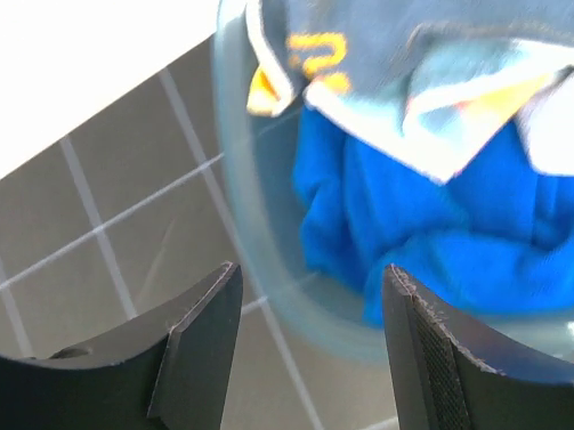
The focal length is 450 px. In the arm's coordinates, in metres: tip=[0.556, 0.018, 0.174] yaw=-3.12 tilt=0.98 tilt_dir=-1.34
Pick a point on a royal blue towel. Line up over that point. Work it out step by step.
Royal blue towel: at (507, 240)
Going straight down, the gripper lands at: (363, 270)
Error right in the picture ≈ 0.072 m
Error up in the picture ≈ 0.016 m
Picture right, in the arm's axes = (cos(yaw), sin(yaw)) = (cos(-3.12), sin(-3.12)) = (-1.000, -0.022)
Picture up, in the arm's axes = (-sin(yaw), cos(yaw)) = (0.022, -1.000)
Move = error right * picture right + error up * picture up = 0.072 * (-1.000, -0.022) + 0.016 * (0.022, -1.000) = (-0.072, -0.018) m
New position = tip + move = (0.556, 0.018) + (-0.072, -0.018) = (0.484, 0.000) m
Distance to move = sqrt((-0.072)^2 + (-0.018)^2) = 0.074 m
Lined up before the move (within 0.02 m)? 0.074 >= 0.02, so no
